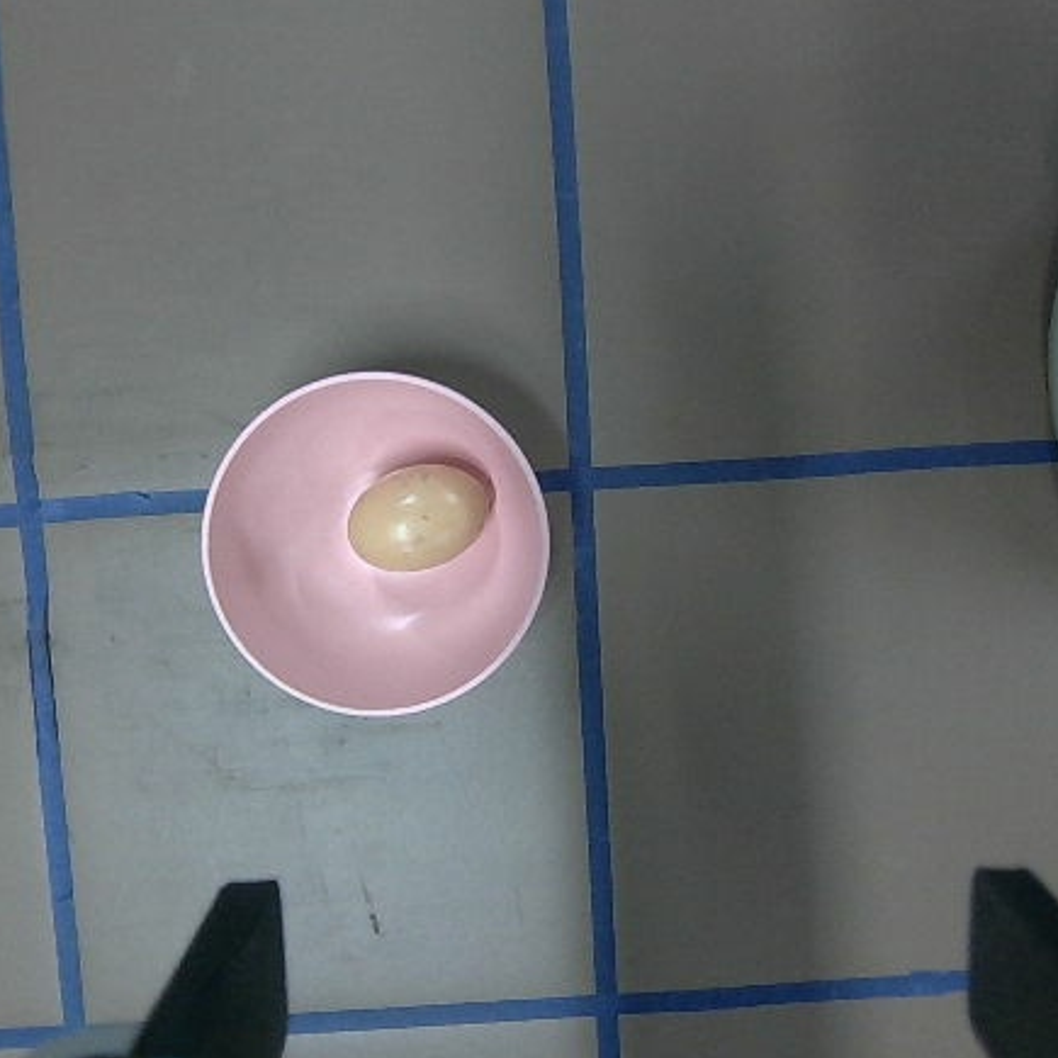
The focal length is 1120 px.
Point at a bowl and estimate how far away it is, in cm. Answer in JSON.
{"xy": [363, 640], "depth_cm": 48.0}
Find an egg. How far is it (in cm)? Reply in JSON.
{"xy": [417, 519], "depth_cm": 45.9}
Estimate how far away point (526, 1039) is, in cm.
51.0
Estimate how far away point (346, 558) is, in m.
0.487
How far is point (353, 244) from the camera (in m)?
0.483
